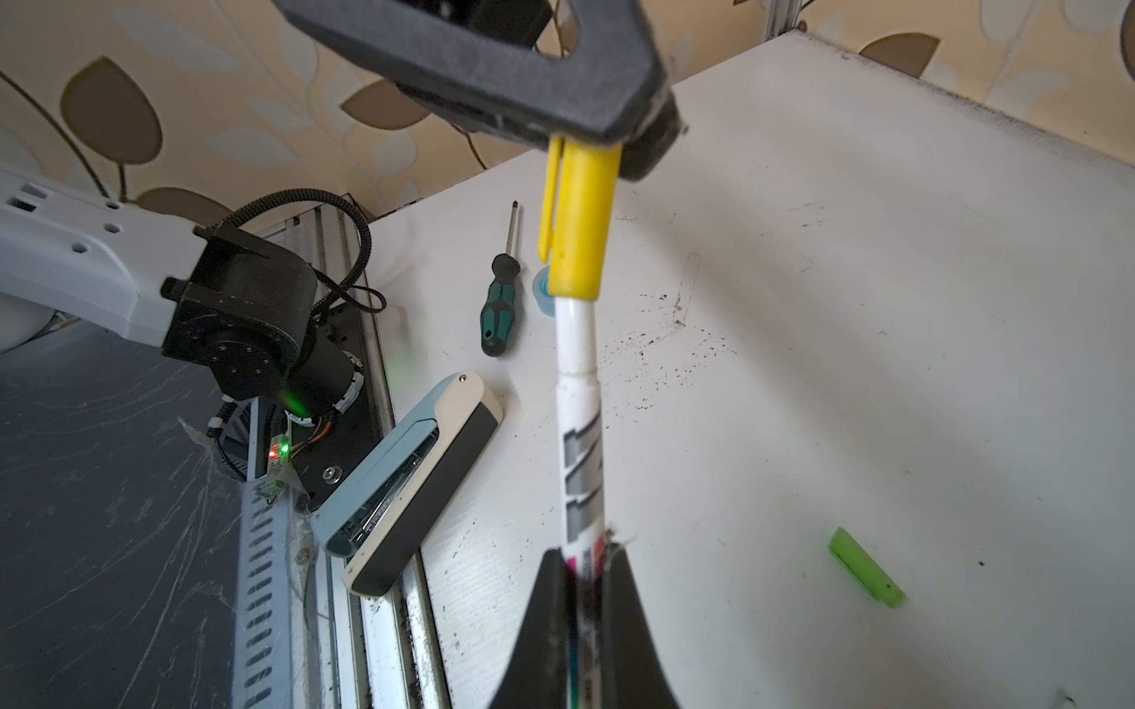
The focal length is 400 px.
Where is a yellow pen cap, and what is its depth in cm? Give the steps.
Pixel: (577, 220)
Edges: (541, 214), (609, 223)
Apparent size = √((609 - 541)² + (223 - 214)²) = 69 px
Real size ≈ 1.5 cm
Depth = focal length × real size / apparent size = 400 × 1.5 / 69 = 8.7 cm
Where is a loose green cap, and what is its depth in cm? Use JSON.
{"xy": [866, 568], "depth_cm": 23.6}
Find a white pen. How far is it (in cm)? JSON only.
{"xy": [580, 430], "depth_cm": 8.8}
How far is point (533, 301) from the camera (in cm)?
40.0
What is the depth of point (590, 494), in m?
0.088
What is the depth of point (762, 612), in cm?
23.9
